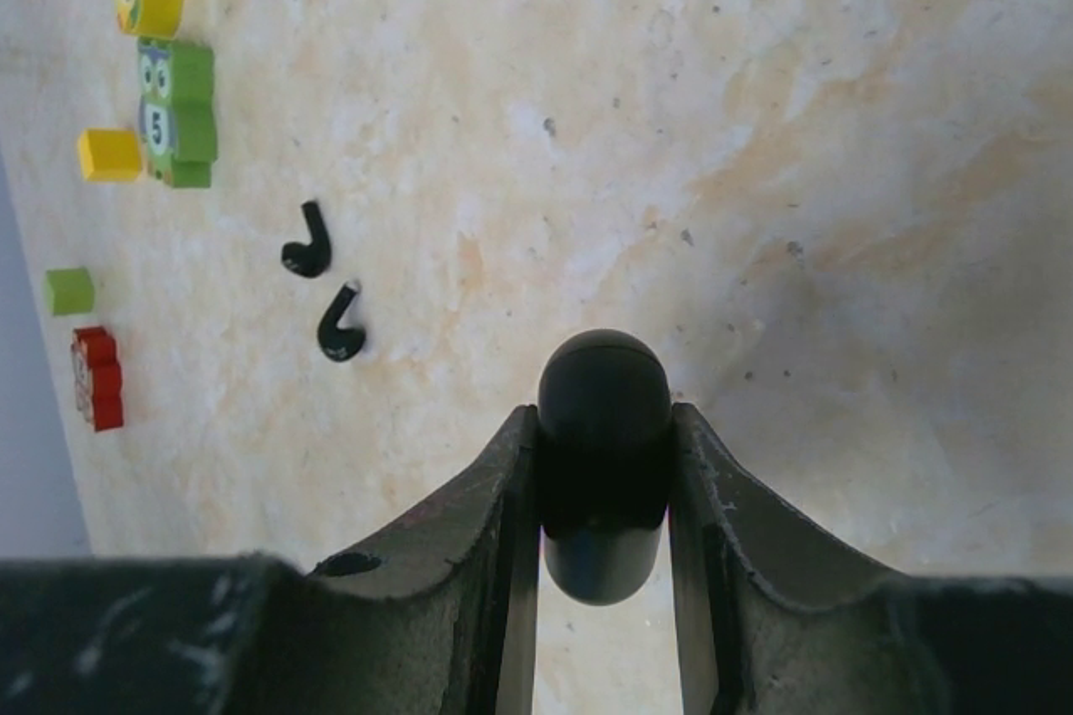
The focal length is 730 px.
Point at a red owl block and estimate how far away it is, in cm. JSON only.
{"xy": [94, 346], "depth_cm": 52.0}
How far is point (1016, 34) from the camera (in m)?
0.127
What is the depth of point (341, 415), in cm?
31.2
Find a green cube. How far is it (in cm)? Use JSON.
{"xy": [69, 294], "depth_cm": 53.9}
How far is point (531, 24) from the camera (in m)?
0.206
